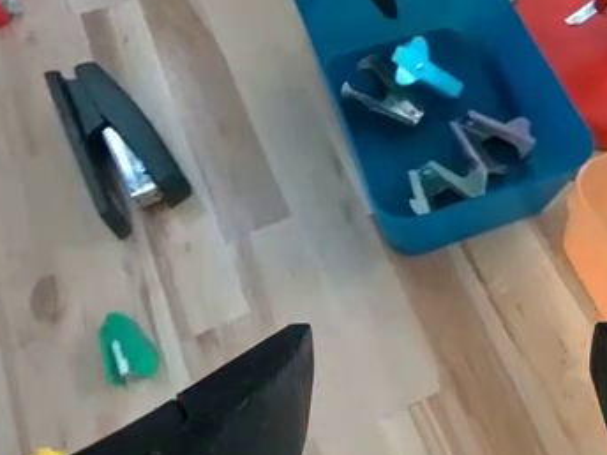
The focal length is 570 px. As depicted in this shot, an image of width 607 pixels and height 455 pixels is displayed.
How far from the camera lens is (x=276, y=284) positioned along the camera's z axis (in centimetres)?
35.5

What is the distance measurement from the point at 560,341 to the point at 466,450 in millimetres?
83

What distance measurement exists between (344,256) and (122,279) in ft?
0.45

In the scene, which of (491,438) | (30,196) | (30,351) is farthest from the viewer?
(30,196)

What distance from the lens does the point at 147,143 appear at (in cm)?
38.5

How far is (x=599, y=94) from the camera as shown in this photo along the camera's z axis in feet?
1.14

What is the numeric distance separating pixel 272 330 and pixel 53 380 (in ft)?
0.41

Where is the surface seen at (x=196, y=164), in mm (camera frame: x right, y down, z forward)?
(-68, -41, 401)

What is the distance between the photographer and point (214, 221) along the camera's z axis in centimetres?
38.0

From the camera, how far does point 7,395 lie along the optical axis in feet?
1.15

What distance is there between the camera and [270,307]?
34.8 cm

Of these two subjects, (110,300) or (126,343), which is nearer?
(126,343)

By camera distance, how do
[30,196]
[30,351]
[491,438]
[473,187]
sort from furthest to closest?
[30,196] → [30,351] → [473,187] → [491,438]

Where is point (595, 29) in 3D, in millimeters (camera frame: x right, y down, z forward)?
(202, -139, 371)

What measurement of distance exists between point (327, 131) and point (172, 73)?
0.413ft

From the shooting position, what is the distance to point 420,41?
1.183 feet

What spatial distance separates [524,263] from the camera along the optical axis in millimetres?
333

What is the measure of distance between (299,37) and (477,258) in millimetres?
217

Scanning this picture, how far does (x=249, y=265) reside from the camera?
0.36m

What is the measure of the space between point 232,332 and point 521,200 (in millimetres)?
184

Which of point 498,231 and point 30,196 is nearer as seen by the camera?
point 498,231

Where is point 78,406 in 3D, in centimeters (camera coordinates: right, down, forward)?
(-12.3, 10.0, 34.1)
